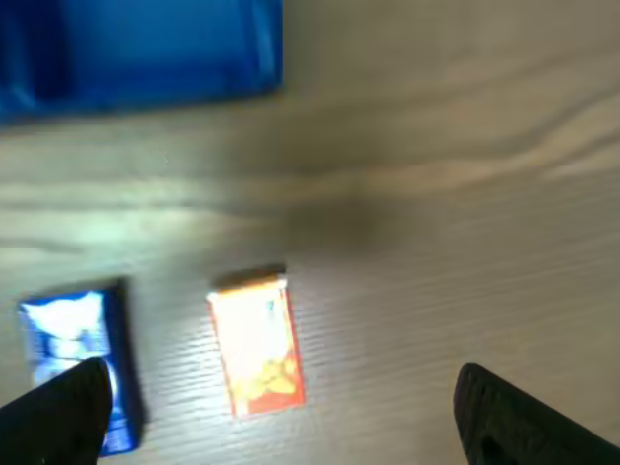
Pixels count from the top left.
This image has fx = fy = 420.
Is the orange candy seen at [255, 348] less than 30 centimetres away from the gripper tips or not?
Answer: Yep.
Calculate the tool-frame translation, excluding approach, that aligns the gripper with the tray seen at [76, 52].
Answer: 10.2 centimetres left, 6.3 centimetres up.
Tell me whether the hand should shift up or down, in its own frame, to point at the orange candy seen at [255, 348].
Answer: Down.
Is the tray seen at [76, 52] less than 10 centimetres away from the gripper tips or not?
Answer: Nope.
